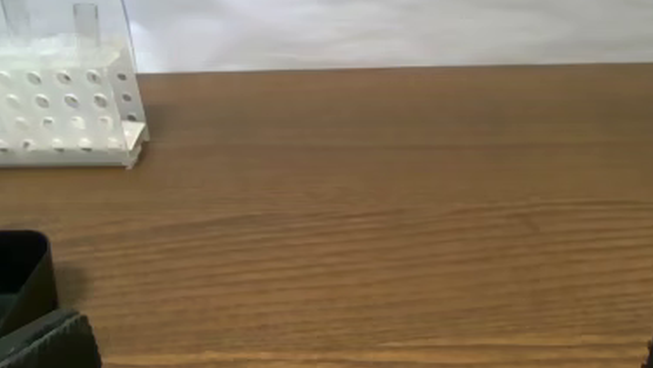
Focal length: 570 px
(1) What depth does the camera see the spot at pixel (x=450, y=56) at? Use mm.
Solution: It's roughly 618mm from the lens.
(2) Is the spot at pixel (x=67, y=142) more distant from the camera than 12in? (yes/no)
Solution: yes
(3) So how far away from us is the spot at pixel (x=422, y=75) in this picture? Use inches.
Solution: Looks like 23.7in.
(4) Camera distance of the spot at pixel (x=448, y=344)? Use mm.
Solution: Approximately 307mm.
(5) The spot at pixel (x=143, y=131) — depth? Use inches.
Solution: Somewhere near 19.3in.
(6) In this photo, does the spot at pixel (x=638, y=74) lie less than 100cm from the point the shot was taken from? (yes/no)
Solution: yes
